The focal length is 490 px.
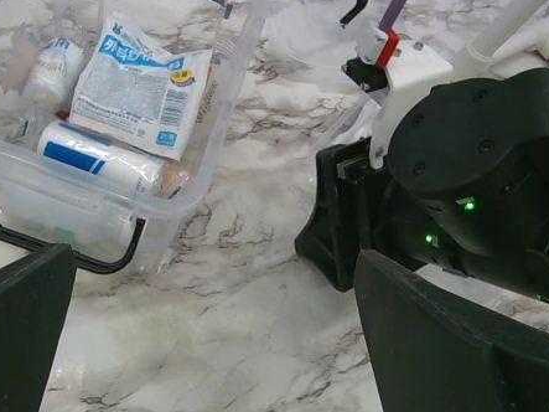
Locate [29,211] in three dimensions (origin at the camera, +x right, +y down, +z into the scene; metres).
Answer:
(-0.157, 0.004, 0.296)

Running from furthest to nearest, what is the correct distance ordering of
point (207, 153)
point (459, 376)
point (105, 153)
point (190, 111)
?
1. point (190, 111)
2. point (105, 153)
3. point (207, 153)
4. point (459, 376)

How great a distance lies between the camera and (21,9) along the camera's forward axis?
1.099 feet

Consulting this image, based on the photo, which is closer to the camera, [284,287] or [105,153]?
[105,153]

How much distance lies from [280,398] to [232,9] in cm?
30.2

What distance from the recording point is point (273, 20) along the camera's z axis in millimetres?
541

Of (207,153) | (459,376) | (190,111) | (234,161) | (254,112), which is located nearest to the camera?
(459,376)

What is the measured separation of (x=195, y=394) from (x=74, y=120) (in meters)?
0.210

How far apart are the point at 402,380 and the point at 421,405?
0.012 metres

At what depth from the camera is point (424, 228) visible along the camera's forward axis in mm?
283

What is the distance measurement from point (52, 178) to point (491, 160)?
21.0 centimetres

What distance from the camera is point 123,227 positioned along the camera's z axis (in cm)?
29.3

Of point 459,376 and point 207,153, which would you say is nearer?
point 459,376

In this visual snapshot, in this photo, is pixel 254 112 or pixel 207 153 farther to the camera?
pixel 254 112

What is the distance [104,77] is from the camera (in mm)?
350

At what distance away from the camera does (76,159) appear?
30.7 centimetres

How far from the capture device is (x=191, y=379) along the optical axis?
1.099ft

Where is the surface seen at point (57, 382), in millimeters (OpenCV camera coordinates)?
(-141, 115, 304)

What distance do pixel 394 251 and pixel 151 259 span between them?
0.173 metres

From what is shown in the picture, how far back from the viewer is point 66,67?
34.7 centimetres

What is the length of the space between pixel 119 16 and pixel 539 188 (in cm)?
31.9

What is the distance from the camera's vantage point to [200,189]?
0.885 feet

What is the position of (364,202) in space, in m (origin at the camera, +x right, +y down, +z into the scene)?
(0.054, -0.002, 0.303)
